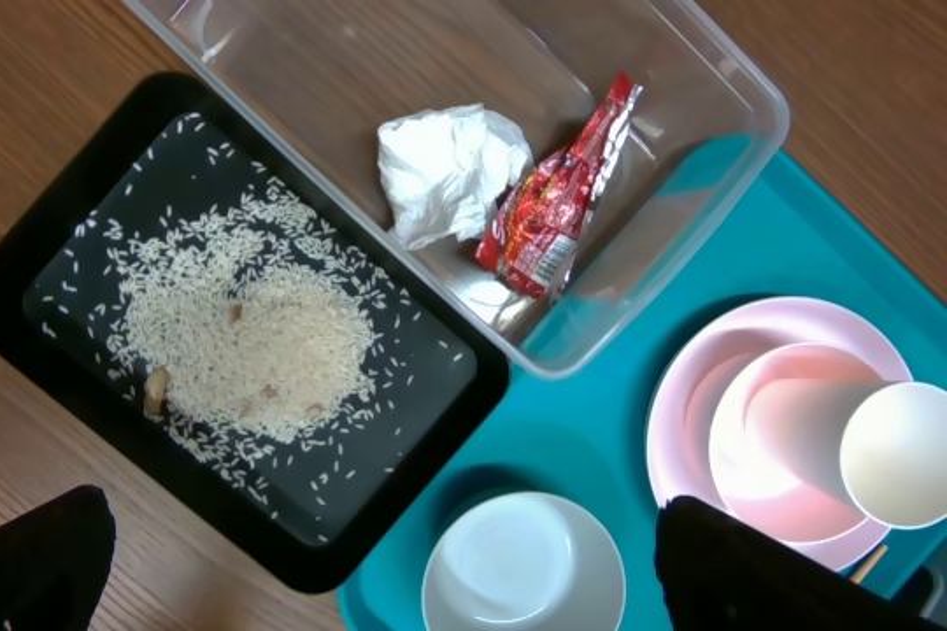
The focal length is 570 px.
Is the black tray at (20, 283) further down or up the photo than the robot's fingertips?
up
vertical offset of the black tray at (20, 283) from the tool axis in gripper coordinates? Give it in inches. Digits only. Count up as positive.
-2.4
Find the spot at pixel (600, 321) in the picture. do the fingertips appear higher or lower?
lower
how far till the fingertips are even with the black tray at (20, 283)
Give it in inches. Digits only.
9.7
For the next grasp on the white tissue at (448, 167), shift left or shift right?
right
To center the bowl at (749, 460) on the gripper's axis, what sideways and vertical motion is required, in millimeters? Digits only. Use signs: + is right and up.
[+232, -170]
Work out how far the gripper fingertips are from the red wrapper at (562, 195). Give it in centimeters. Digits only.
26.2
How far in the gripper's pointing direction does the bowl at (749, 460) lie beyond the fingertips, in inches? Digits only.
8.5
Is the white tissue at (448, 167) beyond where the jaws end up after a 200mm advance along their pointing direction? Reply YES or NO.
YES
